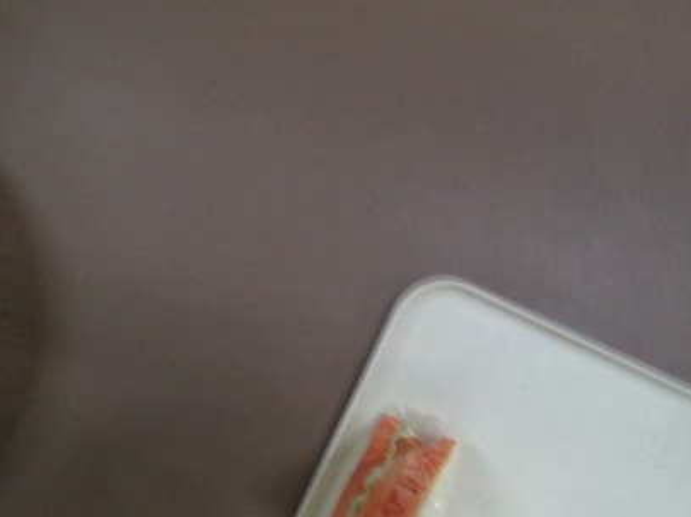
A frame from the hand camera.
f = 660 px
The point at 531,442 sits 39.6 centimetres from the camera.
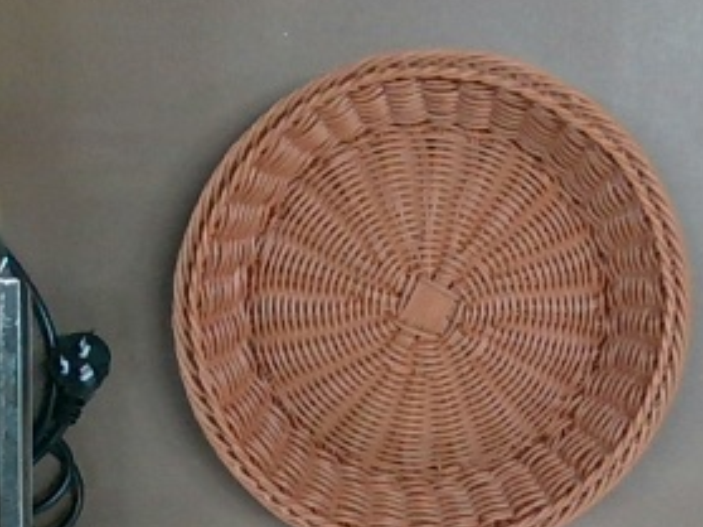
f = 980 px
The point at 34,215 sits 59.6 centimetres from the camera.
